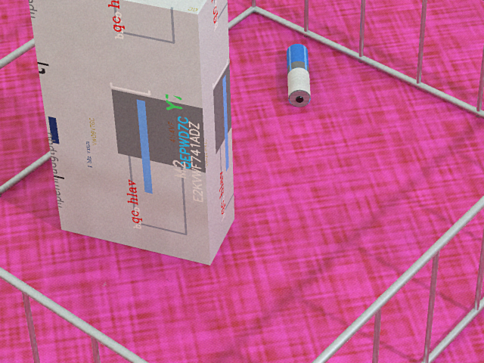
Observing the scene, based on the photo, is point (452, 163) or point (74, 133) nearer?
point (74, 133)

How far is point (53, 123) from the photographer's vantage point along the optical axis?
798 mm

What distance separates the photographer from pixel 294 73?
939 mm

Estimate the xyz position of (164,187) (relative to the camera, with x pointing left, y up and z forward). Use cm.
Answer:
(4.3, -0.4, 80.0)

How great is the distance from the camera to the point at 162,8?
2.353ft

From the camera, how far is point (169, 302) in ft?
2.66

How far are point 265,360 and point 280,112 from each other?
21.0cm

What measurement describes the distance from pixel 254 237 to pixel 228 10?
0.23 metres

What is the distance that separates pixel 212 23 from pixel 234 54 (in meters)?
0.24

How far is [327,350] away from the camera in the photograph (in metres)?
0.66

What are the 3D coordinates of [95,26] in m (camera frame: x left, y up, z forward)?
(0.075, 0.079, 0.740)

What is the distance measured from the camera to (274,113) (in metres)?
0.93

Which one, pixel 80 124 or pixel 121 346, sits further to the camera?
pixel 80 124

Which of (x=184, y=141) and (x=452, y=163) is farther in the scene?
(x=452, y=163)

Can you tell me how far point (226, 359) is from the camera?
0.78 metres

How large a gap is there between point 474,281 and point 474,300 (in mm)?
28

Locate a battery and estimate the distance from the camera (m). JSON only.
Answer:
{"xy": [298, 76], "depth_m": 0.937}

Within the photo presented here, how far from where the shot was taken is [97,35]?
744 mm
